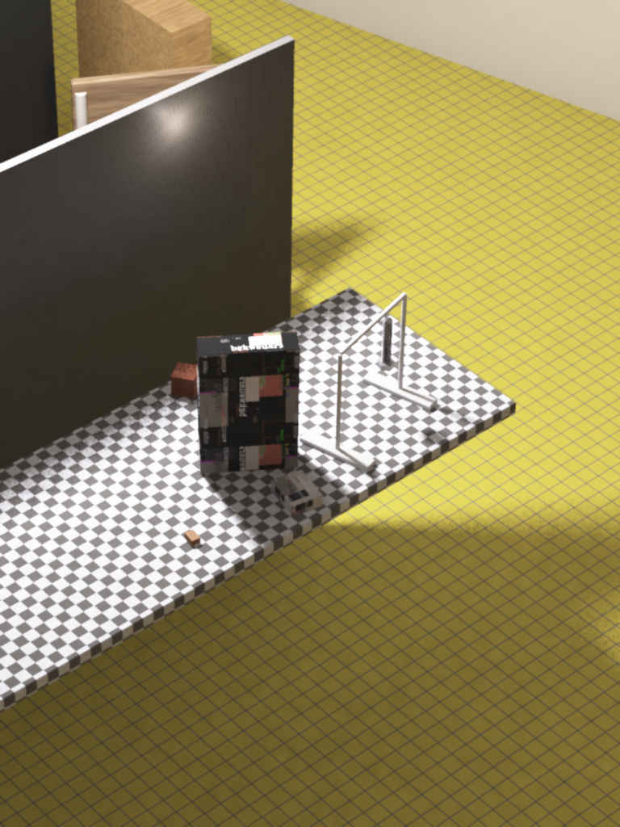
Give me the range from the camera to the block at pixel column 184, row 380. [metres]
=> 5.14 m.
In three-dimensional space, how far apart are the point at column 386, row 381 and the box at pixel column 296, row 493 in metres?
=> 0.40 m.
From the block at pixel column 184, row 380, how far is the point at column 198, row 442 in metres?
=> 0.20 m.
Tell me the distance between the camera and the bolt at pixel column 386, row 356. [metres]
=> 5.03 m.
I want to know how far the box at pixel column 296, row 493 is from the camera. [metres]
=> 4.91 m.
